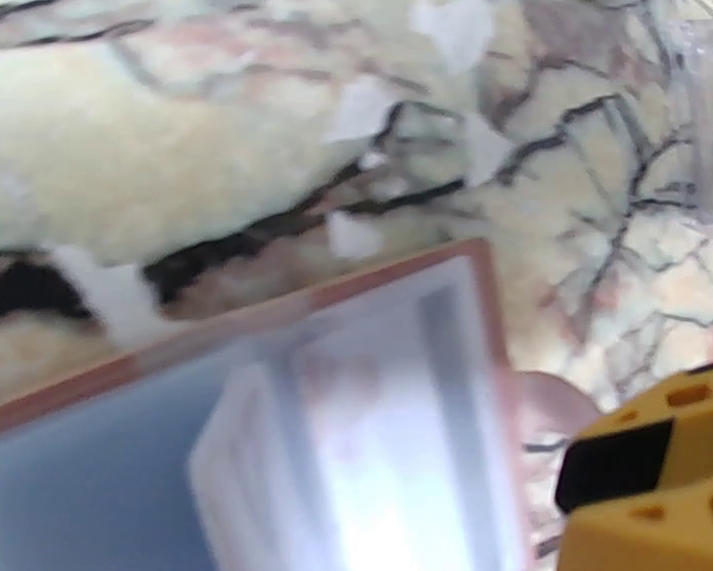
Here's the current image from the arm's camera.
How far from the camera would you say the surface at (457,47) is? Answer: ~7.6 in
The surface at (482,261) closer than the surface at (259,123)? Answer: no
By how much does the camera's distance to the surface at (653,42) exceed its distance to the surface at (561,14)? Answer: ~2.2 in
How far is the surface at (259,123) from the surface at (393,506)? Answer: ~3.7 in
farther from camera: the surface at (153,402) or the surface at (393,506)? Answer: the surface at (393,506)
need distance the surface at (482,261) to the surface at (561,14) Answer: ~4.7 in
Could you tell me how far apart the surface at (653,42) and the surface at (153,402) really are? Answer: ~11.4 in
